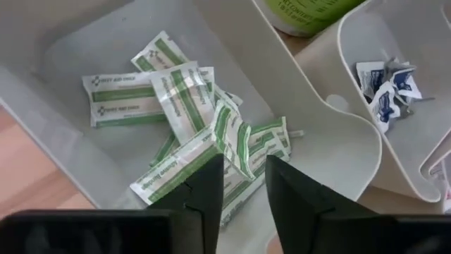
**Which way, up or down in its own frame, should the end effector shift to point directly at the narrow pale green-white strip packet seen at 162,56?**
Up.

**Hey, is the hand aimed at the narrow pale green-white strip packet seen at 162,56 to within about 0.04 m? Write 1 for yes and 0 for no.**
0

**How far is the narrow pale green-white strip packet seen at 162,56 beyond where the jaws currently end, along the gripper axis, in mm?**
Approximately 79 mm.

